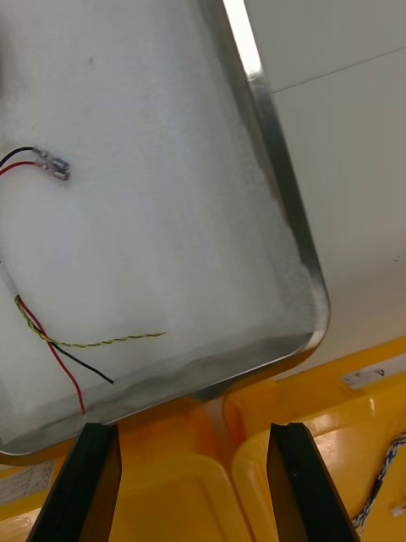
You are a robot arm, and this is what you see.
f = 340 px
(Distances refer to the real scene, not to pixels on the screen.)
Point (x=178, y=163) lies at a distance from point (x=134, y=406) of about 17.0 cm.
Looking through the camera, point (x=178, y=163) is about 21.7 cm away.
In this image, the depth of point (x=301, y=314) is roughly 23.5 cm.
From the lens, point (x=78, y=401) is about 24.4 cm away.
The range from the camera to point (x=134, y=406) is 23.5 cm.
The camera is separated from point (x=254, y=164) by 22.2 cm.
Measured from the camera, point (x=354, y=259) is 24.8 cm away.
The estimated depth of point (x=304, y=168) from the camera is 23.0 cm.
